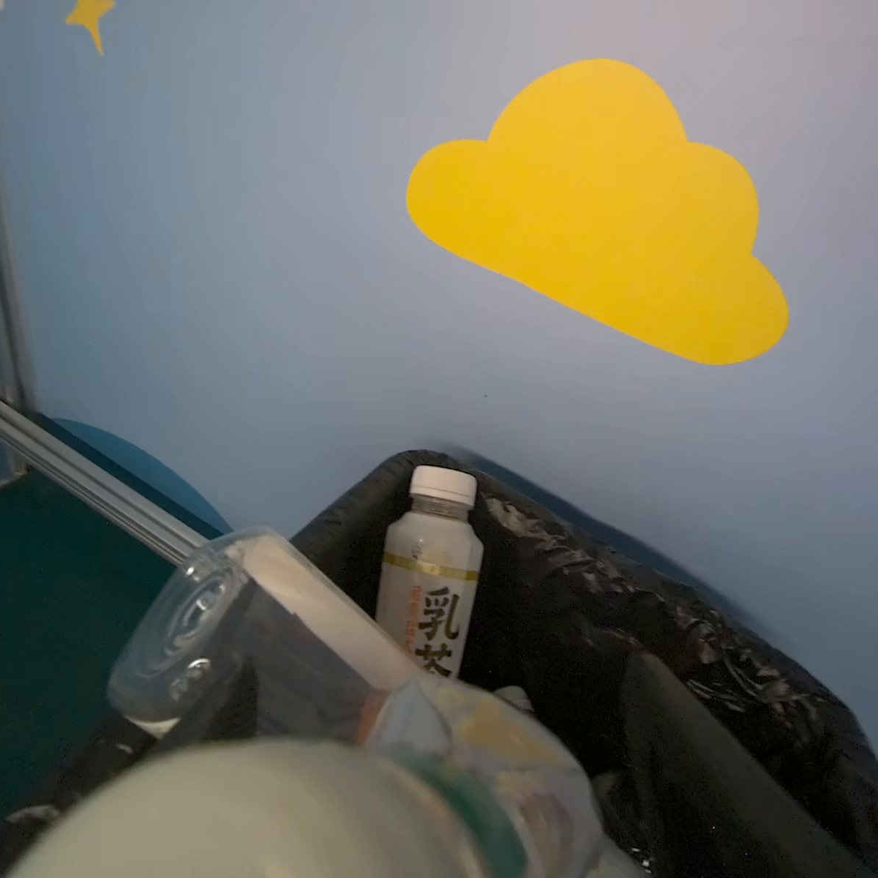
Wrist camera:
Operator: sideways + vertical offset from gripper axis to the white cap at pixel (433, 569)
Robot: right: 0.3 centimeters, down: 11.4 centimeters
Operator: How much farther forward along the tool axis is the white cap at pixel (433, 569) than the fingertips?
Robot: 14.7 centimeters
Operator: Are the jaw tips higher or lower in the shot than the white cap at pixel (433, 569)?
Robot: lower
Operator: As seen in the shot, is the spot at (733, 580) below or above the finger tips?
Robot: above
